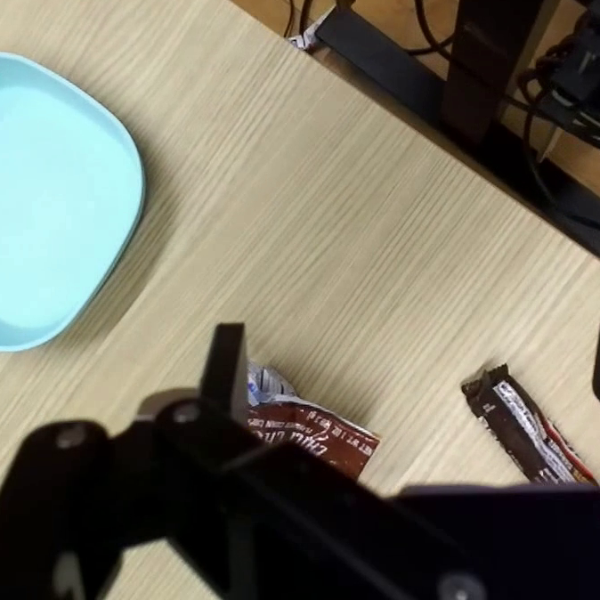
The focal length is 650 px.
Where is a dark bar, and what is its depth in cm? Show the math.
Position in the image: (530, 426)
Opposite edges: (506, 452), (547, 419)
Size in the image = √((547 − 506)² + (452 − 419)²) = 53 px
Actual size ≈ 3.3 cm
Distance from the camera = focal length × actual size / size in the image = 650 × 3.3 / 53 = 40.5 cm
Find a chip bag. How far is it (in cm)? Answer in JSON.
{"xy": [316, 426], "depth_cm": 39.2}
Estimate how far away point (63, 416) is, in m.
0.46
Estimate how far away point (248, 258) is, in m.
0.45
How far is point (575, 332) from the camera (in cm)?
41.5
